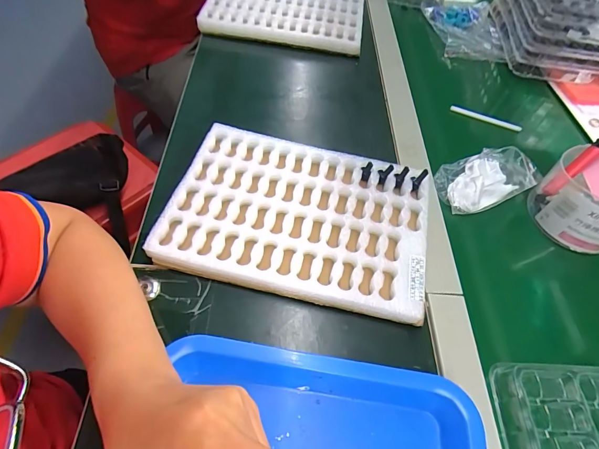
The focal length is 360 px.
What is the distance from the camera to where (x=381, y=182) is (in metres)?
0.438

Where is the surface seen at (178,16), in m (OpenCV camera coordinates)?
(-0.268, -0.461, 0.805)

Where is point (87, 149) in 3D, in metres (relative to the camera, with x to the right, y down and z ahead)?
(-0.386, -0.136, 0.663)

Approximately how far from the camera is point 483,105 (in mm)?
677

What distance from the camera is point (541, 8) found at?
0.548 m

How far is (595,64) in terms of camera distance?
573 millimetres

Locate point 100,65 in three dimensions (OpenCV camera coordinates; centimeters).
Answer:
(-52.1, -41.6, 95.3)

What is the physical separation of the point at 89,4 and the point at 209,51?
509mm

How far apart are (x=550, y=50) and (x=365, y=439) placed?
24.92 inches

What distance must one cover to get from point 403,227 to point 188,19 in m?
0.710

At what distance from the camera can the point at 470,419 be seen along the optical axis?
285mm

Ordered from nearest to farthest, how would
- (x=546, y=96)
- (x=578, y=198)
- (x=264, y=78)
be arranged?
(x=578, y=198) < (x=264, y=78) < (x=546, y=96)

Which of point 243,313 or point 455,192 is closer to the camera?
point 243,313

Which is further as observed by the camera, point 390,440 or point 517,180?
point 517,180

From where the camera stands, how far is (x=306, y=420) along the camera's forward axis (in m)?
0.299

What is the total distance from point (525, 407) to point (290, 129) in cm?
40.1

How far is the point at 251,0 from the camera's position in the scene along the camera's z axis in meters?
0.620

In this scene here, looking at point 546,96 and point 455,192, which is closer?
point 455,192

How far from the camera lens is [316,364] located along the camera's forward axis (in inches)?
11.76

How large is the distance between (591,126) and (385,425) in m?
0.555

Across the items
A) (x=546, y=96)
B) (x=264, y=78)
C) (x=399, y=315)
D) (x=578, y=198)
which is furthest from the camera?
(x=546, y=96)

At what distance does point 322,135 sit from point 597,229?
34.5 centimetres

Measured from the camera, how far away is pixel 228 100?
0.523m
